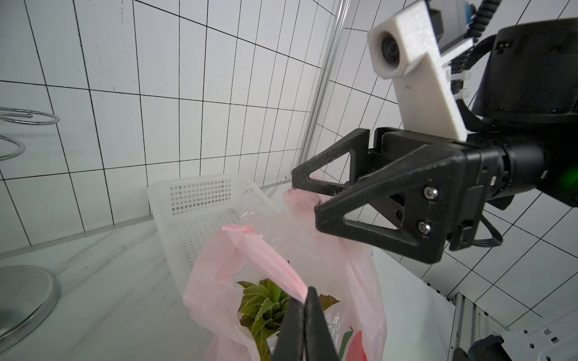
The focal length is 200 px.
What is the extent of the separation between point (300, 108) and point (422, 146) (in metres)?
0.723

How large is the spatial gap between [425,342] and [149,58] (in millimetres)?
846

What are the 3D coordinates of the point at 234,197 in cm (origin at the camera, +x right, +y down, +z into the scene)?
(-20.6, 4.7, 65.2)

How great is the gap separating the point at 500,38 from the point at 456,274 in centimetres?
68.9

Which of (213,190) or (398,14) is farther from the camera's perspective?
(213,190)

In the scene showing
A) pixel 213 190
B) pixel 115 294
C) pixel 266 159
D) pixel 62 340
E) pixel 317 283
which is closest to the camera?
pixel 317 283

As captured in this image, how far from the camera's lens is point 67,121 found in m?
0.380

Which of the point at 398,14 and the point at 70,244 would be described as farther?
the point at 70,244

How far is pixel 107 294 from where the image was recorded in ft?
1.207

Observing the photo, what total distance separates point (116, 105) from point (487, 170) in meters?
0.585

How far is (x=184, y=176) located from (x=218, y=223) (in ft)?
0.546

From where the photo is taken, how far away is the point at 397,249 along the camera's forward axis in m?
0.124

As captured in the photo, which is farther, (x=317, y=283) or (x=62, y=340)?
(x=62, y=340)

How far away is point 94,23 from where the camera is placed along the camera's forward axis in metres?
0.347

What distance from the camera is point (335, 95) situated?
793 millimetres

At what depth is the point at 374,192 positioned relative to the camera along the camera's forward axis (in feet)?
0.380

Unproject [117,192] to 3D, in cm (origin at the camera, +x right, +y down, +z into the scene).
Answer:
(-43.9, 2.6, 48.9)

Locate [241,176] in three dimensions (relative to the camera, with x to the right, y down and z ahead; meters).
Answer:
(-0.180, -0.016, 0.634)

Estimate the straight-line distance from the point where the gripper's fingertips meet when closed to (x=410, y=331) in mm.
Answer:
549

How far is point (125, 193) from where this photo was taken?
500 millimetres

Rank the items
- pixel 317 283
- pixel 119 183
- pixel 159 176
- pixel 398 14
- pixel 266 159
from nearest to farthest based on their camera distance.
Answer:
pixel 398 14
pixel 317 283
pixel 119 183
pixel 159 176
pixel 266 159

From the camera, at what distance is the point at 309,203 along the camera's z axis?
0.545 ft

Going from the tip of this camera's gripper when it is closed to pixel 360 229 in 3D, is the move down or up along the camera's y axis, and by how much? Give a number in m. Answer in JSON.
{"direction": "up", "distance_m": 0.023}

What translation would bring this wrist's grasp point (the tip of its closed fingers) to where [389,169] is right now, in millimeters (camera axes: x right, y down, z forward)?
(54, -57, 25)

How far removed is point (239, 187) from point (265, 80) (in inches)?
12.98

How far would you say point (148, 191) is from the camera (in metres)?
0.467

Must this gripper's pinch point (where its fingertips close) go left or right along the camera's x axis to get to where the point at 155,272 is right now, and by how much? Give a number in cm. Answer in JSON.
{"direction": "left", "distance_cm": 30.1}
